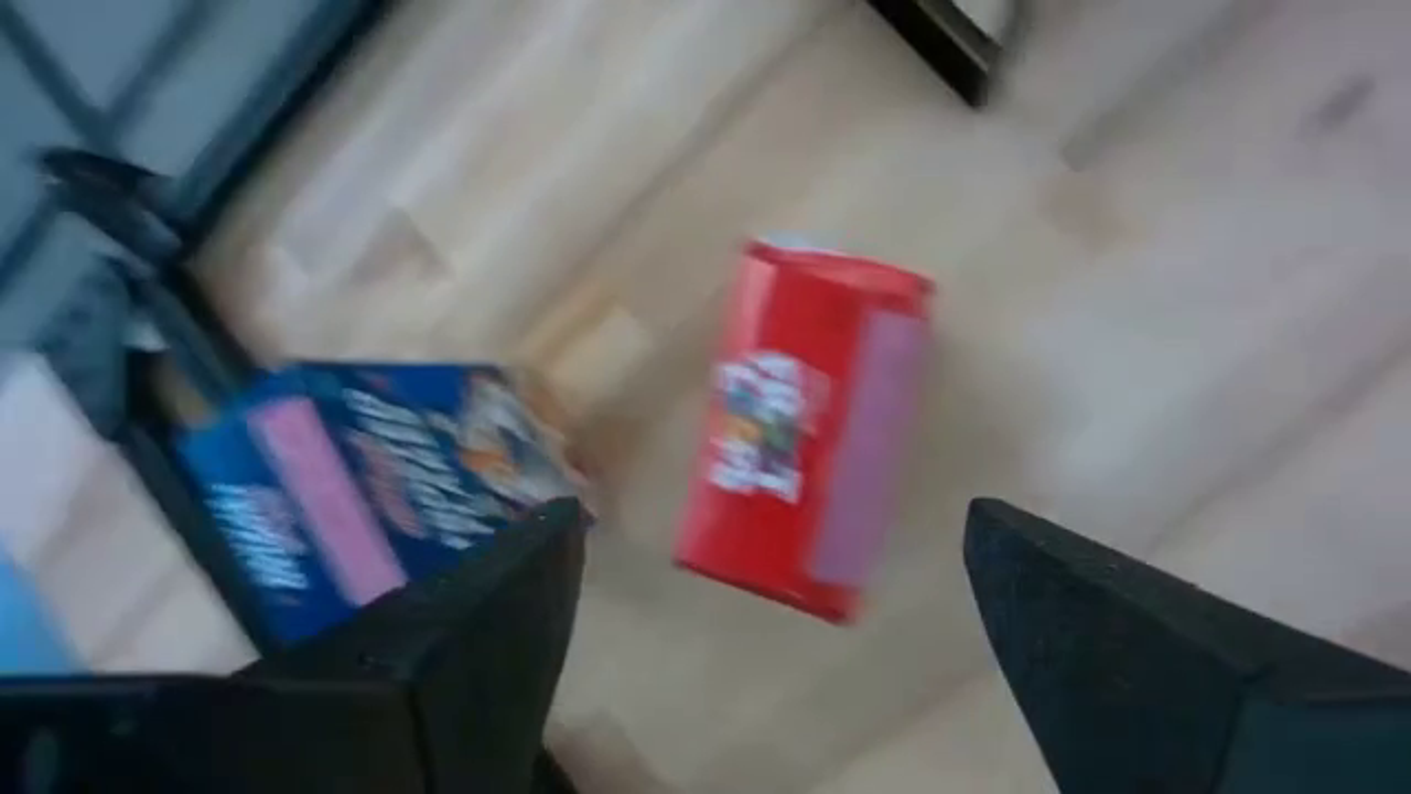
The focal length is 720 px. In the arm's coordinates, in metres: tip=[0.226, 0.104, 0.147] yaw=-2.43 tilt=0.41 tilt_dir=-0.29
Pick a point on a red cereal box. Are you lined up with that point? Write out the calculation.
Red cereal box: pixel (821, 362)
Where the gripper would land: (801, 500)
Error right in the image ≈ 0.004 m
Error up in the image ≈ 0.027 m
Image right, in the arm's axes = (cos(yaw), sin(yaw)) = (cos(-2.43), sin(-2.43)) = (-0.757, -0.653)
Image up, in the arm's axes = (-sin(yaw), cos(yaw)) = (0.653, -0.757)
Move = error right · image right + error up · image up = 0.004 · (-0.757, -0.653) + 0.027 · (0.653, -0.757) = (0.015, -0.023) m
Target = tip + move = (0.226, 0.104) + (0.015, -0.023) = (0.241, 0.081) m
Distance to move = √(0.015² + (-0.023)²) = 0.027 m
Lined up (within 0.02 m)? 0.027 ≥ 0.02, so no
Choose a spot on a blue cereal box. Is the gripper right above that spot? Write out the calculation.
Blue cereal box: pixel (369, 464)
Where the gripper would land: (801, 500)
Error right in the image ≈ -0.112 m
Error up in the image ≈ 0.003 m
Image right, in the arm's axes = (cos(yaw), sin(yaw)) = (cos(-2.43), sin(-2.43)) = (-0.757, -0.653)
Image up, in the arm's axes = (-sin(yaw), cos(yaw)) = (0.653, -0.757)
Move = error right · image right + error up · image up = -0.112 · (-0.757, -0.653) + 0.003 · (0.653, -0.757) = (0.087, 0.071) m
Target = tip + move = (0.226, 0.104) + (0.087, 0.071) = (0.313, 0.175) m
Distance to move = √(0.087² + 0.071²) = 0.112 m
Lined up (within 0.02 m)? 0.112 ≥ 0.02, so no
